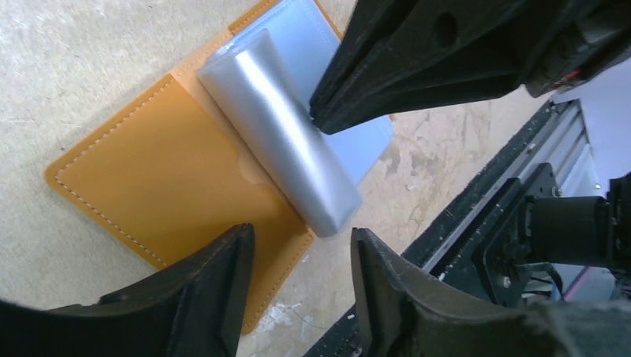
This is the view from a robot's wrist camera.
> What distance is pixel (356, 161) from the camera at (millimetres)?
Depth: 184 millimetres.
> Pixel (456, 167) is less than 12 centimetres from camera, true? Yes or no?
No.
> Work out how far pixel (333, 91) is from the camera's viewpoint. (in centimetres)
13.4 centimetres.
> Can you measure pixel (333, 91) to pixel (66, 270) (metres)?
Somewhere around 0.116 metres.
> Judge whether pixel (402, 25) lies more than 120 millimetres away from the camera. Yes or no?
No.
